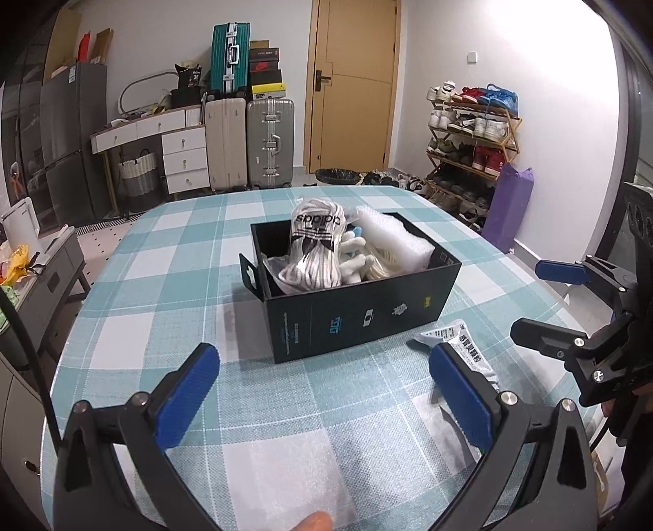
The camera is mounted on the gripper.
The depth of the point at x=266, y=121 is 142 centimetres.
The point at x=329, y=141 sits 200 centimetres from the camera.
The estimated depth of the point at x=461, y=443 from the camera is 14 centimetres.
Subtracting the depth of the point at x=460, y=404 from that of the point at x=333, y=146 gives 196 centimetres.
